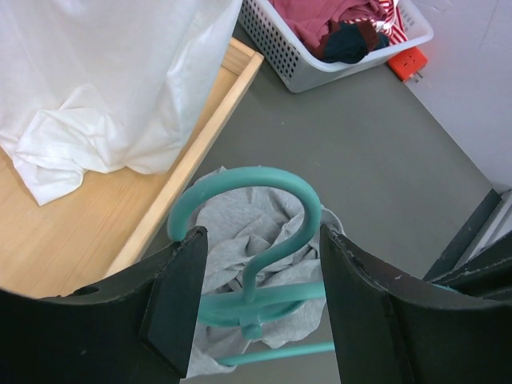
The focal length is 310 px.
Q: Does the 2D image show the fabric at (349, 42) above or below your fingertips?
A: above
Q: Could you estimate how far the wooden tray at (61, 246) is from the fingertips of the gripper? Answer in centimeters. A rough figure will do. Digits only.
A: 27
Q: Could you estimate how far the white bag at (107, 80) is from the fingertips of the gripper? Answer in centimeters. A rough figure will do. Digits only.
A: 22
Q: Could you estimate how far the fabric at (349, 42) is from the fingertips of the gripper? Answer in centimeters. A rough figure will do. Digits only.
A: 37
